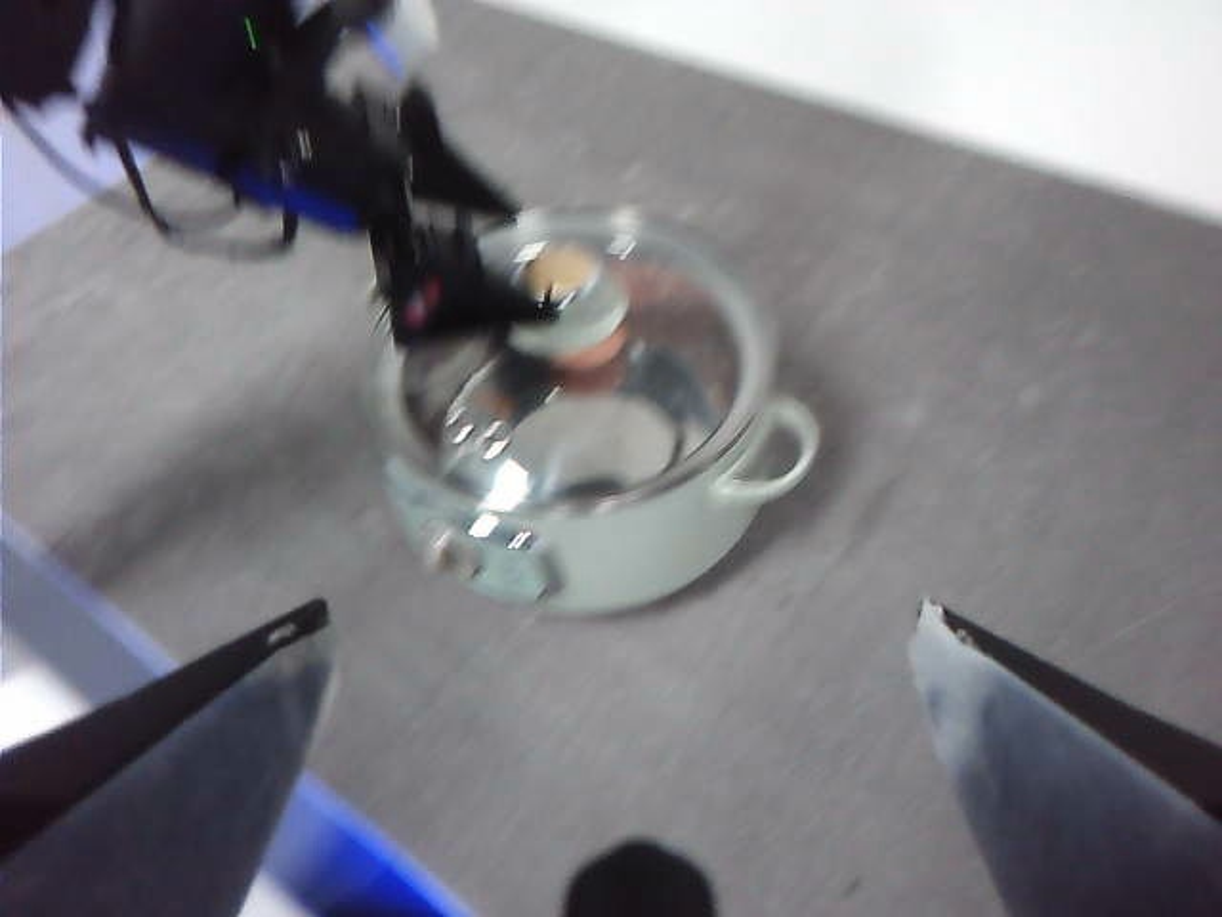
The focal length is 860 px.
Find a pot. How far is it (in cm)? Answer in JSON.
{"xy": [579, 459], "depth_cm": 57.5}
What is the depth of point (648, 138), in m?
0.84
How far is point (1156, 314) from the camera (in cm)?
66.8
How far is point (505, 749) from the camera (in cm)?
49.9
